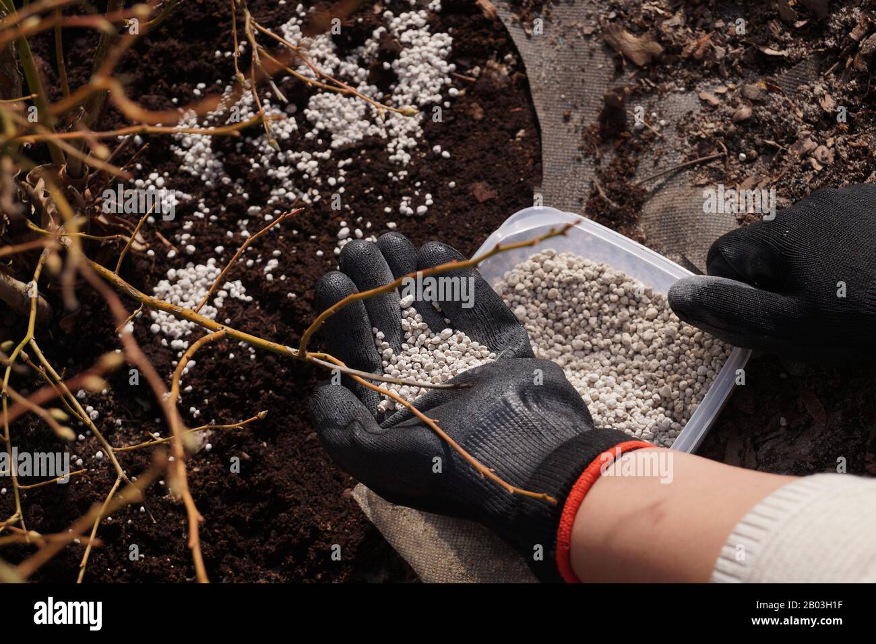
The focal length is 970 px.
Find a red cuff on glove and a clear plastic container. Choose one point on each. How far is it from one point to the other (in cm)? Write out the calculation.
Red cuff on glove: at (579, 498), depth: about 49.5 cm
Clear plastic container: at (624, 262), depth: about 63.4 cm
Difference across the image: about 13.8 cm
Depth difference = 63.4 - 49.5 = 13.9 cm
Total distance = sqrt(difference across the image^2 + depth difference^2) = sqrt(13.8^2 + 13.9^2) = 19.6 cm
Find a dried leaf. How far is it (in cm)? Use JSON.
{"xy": [633, 44], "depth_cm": 66.0}
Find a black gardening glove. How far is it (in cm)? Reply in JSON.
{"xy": [476, 417], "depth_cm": 55.1}
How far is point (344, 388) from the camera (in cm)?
59.7
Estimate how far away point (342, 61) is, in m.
0.69
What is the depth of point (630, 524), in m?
0.47
